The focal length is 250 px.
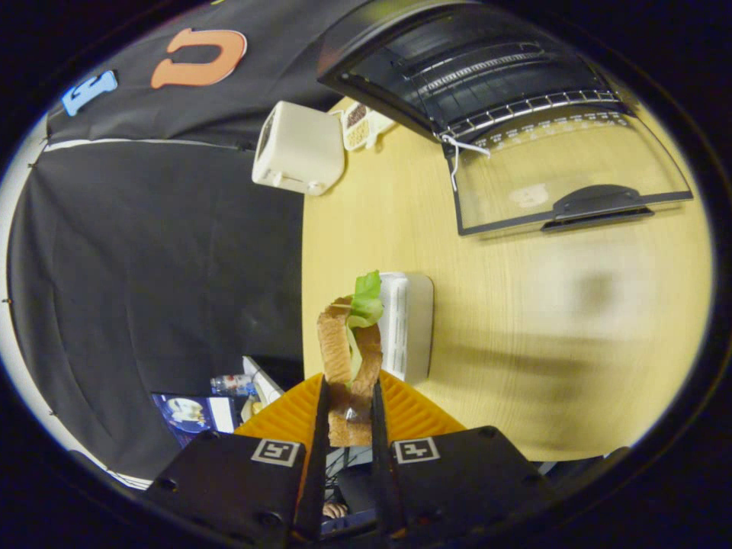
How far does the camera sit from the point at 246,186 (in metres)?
0.784

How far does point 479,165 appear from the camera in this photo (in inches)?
9.02

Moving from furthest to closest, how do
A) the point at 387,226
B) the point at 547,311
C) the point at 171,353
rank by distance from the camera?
1. the point at 171,353
2. the point at 387,226
3. the point at 547,311

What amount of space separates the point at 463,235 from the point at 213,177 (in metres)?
0.887

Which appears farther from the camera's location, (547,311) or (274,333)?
(274,333)

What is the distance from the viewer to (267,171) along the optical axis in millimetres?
354

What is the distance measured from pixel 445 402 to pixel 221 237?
86.1 centimetres

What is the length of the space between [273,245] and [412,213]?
0.695 meters

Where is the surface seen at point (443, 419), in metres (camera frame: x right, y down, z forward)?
(0.035, 0.072, 0.084)

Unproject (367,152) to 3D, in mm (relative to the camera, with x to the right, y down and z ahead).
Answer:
(7, -253, 392)

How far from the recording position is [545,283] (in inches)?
6.99

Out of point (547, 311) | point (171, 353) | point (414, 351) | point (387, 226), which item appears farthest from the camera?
point (171, 353)

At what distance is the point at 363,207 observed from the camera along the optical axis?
0.386 meters

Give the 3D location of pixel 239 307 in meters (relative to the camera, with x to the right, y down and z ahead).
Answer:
(-0.466, 0.140, 0.813)

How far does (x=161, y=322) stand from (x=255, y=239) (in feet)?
1.704

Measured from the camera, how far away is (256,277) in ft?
2.775

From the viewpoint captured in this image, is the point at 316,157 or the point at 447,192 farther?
the point at 316,157

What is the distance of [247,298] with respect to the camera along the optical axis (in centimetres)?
83.0

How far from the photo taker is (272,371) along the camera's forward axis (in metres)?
0.892

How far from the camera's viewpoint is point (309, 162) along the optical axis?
1.204ft

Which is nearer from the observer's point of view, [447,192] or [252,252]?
[447,192]

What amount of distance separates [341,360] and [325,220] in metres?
0.400

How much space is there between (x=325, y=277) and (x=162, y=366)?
82.8 centimetres
